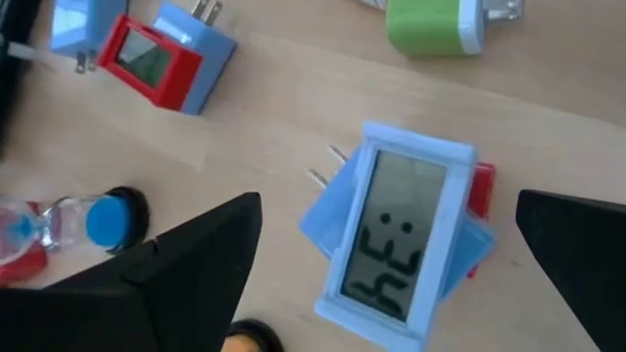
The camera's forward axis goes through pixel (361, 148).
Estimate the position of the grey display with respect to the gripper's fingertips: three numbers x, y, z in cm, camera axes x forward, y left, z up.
(0.1, -0.1, -0.8)
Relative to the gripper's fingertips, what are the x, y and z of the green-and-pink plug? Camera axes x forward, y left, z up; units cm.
(4.2, -2.1, 7.7)
